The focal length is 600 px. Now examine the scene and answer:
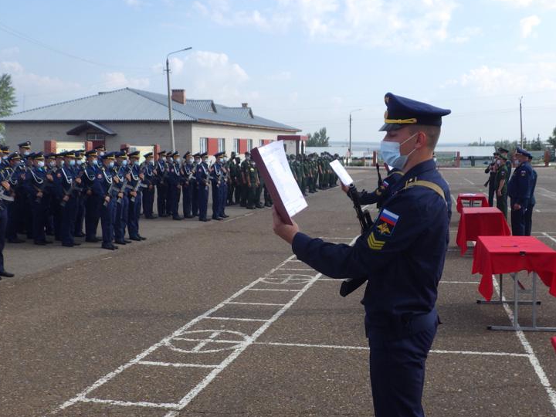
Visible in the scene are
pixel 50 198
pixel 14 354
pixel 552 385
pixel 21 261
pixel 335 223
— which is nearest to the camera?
pixel 552 385

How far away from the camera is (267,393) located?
5088 mm

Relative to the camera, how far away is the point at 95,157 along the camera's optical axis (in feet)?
47.2

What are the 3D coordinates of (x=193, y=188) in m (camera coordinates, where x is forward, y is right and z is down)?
(19.58, -2.74, -0.67)

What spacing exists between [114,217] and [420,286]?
37.9 feet

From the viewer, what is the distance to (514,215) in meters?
11.3

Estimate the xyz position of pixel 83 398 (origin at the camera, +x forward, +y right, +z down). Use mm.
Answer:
(5064, -1616, 1588)

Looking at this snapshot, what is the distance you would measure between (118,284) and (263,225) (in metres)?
8.15

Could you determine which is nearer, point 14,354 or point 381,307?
point 381,307

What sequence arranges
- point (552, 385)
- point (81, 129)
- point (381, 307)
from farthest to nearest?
point (81, 129) → point (552, 385) → point (381, 307)

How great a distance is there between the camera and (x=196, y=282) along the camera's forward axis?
9.66 m

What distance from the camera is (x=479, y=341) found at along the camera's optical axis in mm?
6459

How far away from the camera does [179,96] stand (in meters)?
50.4

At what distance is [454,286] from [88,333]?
5.43m

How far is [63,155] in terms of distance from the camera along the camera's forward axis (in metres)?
14.3

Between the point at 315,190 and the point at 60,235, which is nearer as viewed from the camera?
the point at 60,235

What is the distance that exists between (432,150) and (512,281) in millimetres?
7784

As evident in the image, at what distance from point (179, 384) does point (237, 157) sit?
60.5 feet

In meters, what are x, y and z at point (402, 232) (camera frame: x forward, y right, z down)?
(2.70, 0.57, 0.11)

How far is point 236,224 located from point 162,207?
129 inches

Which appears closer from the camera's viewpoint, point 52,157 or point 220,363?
point 220,363

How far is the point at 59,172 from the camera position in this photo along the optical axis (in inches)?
539

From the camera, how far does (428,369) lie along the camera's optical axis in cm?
560
